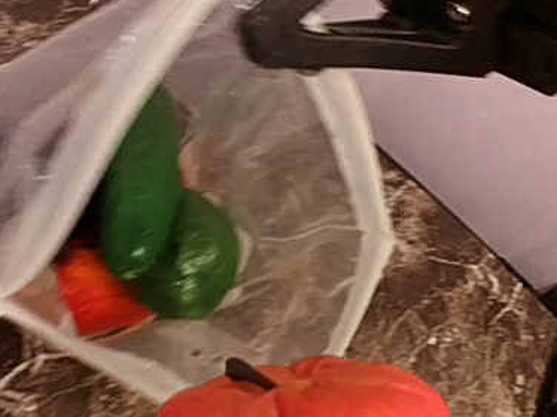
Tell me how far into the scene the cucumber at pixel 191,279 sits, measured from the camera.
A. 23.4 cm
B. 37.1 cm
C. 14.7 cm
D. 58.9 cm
A
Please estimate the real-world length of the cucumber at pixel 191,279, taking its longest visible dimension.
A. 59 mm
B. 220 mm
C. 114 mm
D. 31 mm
A
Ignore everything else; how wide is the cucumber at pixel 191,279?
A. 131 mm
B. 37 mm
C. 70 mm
B
